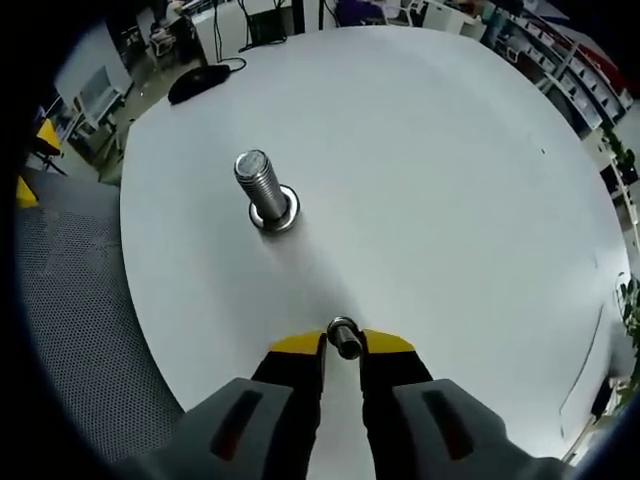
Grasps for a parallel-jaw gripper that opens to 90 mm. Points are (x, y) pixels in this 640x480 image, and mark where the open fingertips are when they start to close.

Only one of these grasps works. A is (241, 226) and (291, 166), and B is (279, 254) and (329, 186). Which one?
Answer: A

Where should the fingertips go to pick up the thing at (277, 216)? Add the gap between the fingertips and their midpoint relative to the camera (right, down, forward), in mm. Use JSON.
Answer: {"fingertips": [[237, 212], [296, 178]], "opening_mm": 41, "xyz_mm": [-40, -26, 119]}

